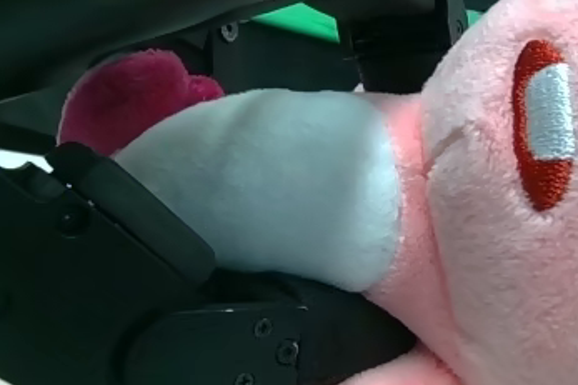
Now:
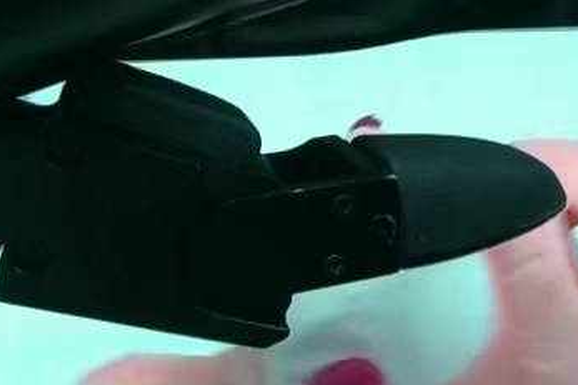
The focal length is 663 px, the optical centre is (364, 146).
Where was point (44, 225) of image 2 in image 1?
on the gripper
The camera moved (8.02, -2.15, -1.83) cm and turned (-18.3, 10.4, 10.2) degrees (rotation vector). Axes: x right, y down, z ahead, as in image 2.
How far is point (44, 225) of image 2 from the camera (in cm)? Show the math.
Match in image 1: it moves with the camera, so can't triangulate
Depth by eye ≈ 8.2 cm
